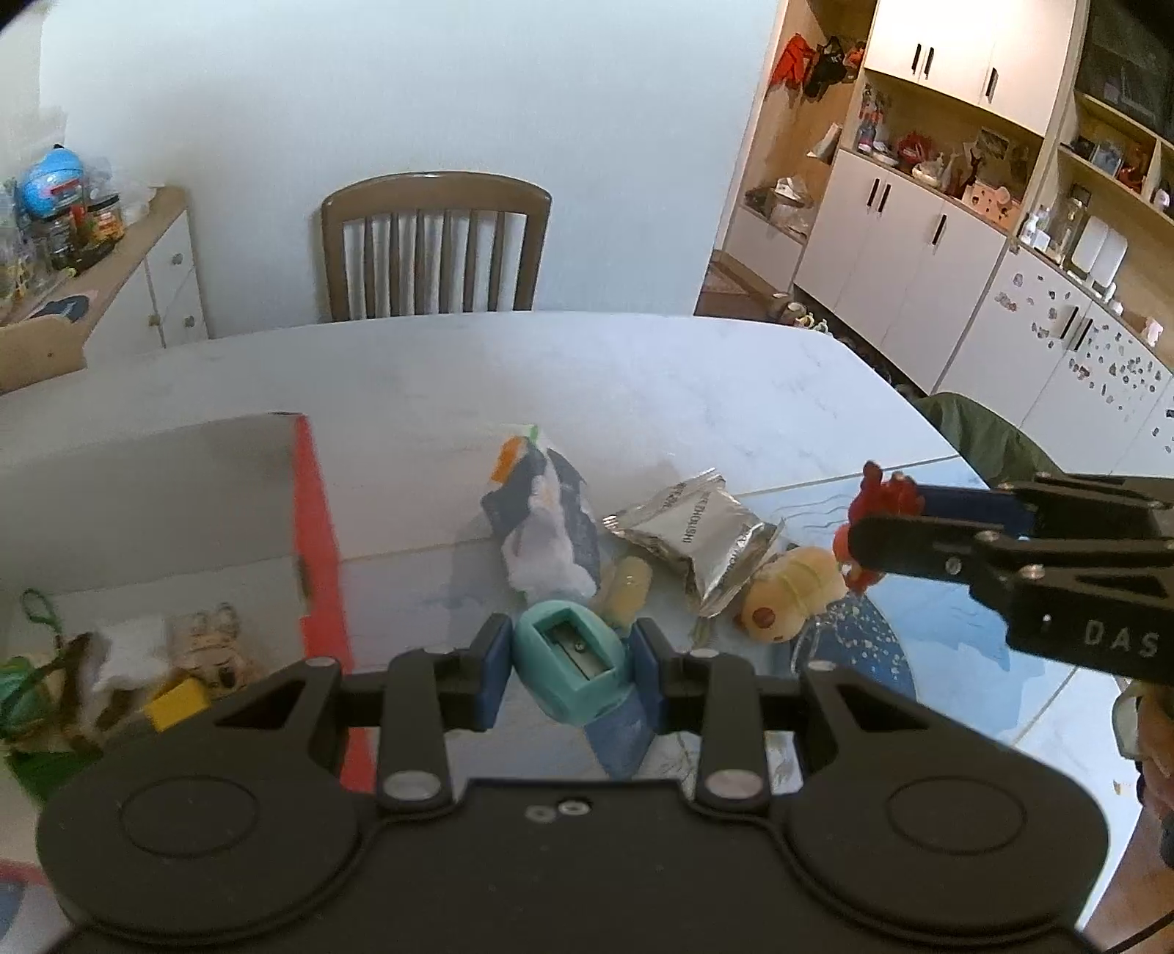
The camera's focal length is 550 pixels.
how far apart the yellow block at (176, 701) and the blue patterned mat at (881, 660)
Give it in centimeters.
Straight line: 40.6 cm.
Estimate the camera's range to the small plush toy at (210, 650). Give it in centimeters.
21.8 cm.
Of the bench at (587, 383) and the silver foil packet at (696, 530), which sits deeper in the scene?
The bench sits farther back.
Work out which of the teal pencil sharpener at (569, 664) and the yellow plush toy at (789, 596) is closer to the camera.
That would be the teal pencil sharpener.
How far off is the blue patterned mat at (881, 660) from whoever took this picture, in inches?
Roughly 12.8 in.
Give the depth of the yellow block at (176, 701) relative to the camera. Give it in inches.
Somewhere near 6.9 in.
